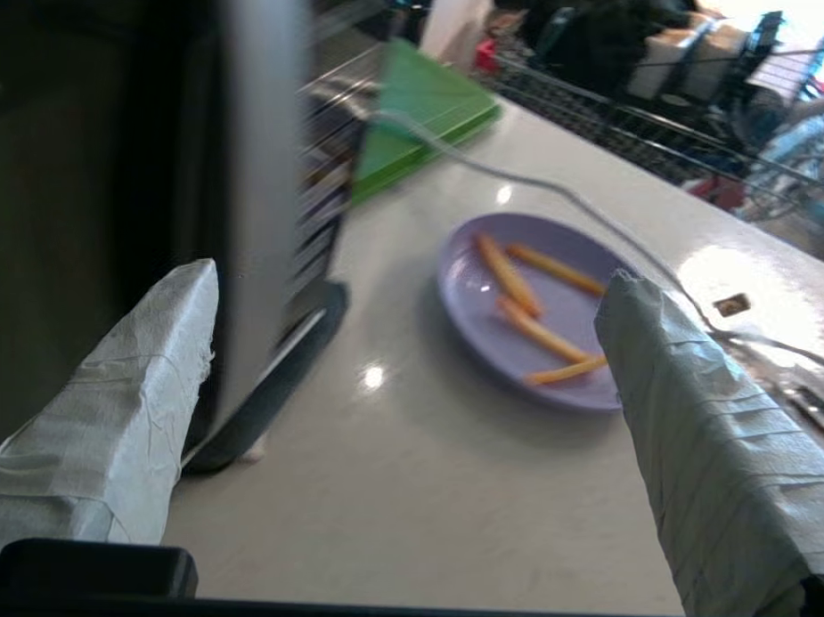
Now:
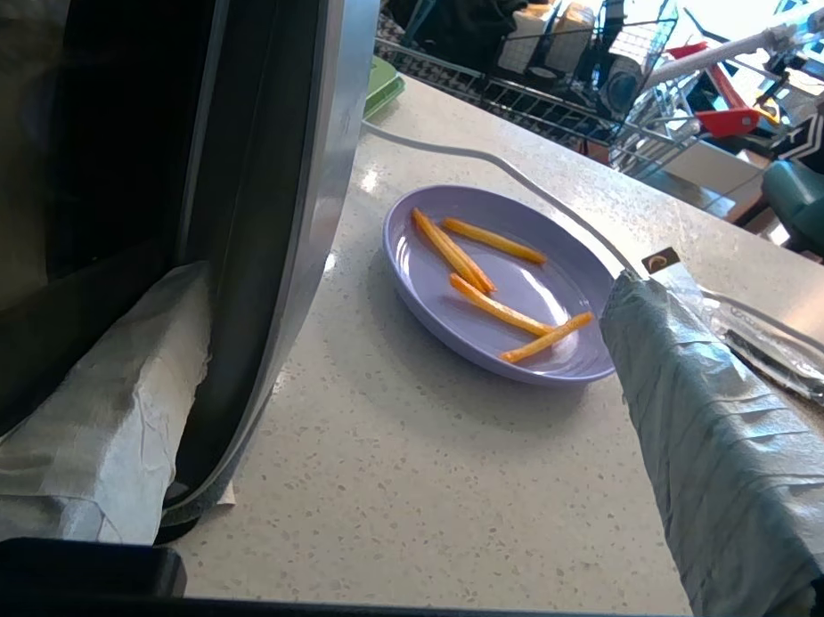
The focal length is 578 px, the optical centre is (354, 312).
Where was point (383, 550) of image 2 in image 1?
[377, 520]
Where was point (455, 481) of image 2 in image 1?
[457, 477]
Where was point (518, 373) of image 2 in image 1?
[542, 394]
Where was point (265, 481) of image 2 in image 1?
[291, 446]
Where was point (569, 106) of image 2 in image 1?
[699, 137]
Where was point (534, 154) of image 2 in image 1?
[624, 189]
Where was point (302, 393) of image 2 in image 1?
[338, 382]
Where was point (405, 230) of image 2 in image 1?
[467, 250]
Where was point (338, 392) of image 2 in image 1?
[370, 385]
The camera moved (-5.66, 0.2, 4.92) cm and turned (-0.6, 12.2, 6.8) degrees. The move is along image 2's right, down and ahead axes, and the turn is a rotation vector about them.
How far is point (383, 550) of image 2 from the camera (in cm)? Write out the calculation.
Match in image 1: (377, 520)
Lens distortion: small
Corrected for the turn = (377, 520) rotated by (0.6, -12.2, -6.8) degrees = (278, 518)
Disparity in x = 278 - 383 = -105 px
Pixels from centre = 278 - 354 = -76 px
Depth = (focal length * move right - pixels from centre * move ahead) / disparity = (578 * (-5.66) - (-76) * 4.92) / (-105) = (-3271.48 - (-373.92)) / (-105) = -2897.56 / (-105) = 27.6 cm
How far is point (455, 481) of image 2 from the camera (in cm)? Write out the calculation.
Match in image 1: (457, 477)
Lens distortion: small
Corrected for the turn = (457, 477) rotated by (0.6, -12.2, -6.8) degrees = (351, 462)
Disparity in x = 351 - 455 = -104 px
Pixels from centre = 351 - 354 = -3 px
Depth = (focal length * move right - pixels from centre * move ahead) / disparity = (578 * (-5.66) - (-3) * 4.92) / (-104) = (-3271.48 - (-14.76)) / (-104) = -3256.72 / (-104) = 31.3 cm
